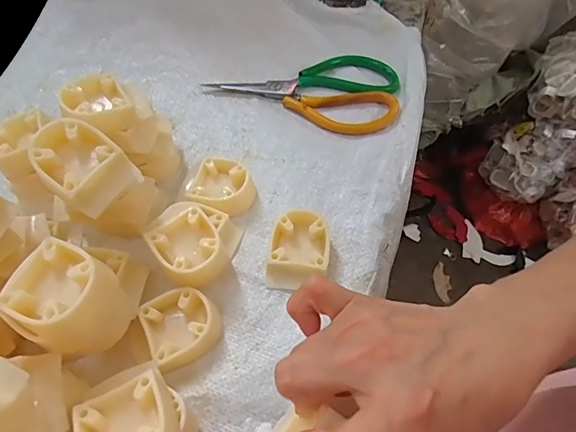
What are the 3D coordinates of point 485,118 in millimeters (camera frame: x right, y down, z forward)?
(522, -257, 1121)

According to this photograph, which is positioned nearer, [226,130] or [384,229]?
[384,229]

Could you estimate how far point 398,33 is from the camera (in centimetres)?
46.3

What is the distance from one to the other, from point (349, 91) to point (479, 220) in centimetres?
86.6

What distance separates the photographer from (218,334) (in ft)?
0.98

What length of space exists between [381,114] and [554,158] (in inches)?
31.60

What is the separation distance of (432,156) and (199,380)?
42.59 inches

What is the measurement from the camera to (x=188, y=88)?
1.458 feet

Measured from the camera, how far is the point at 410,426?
0.537 feet

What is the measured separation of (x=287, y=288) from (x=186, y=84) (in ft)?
0.85

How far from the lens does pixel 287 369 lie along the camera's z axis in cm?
18.8

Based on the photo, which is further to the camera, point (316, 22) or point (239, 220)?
point (316, 22)

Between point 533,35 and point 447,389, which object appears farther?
point 533,35

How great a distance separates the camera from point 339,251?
33.7 cm

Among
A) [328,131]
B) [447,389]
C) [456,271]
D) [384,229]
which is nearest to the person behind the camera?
[447,389]

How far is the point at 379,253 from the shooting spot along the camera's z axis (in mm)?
342

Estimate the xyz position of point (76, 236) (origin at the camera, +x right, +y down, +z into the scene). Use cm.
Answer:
(-17.2, 1.7, 34.5)

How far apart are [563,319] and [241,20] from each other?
44.0 cm

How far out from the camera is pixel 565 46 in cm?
101.3

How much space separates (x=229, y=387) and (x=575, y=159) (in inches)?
42.07

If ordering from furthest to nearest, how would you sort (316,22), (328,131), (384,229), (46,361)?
(316,22)
(328,131)
(384,229)
(46,361)

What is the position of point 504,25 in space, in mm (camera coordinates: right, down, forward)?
(477, -420, 933)

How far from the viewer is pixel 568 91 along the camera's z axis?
0.95 metres
